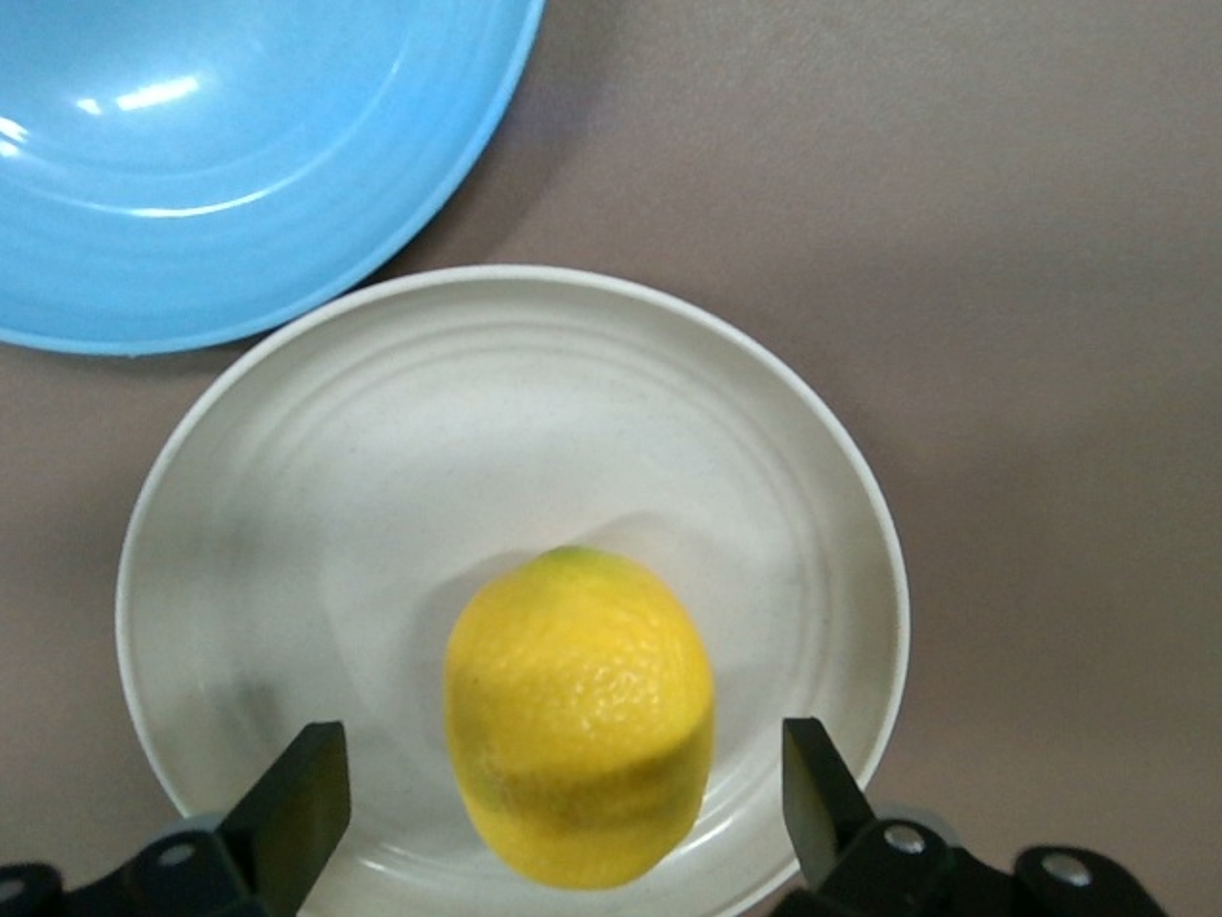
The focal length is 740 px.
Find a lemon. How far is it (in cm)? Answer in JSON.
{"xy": [579, 677], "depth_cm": 16.4}
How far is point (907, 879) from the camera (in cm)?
9.6
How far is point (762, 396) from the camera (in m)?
0.175
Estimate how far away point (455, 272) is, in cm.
15.5
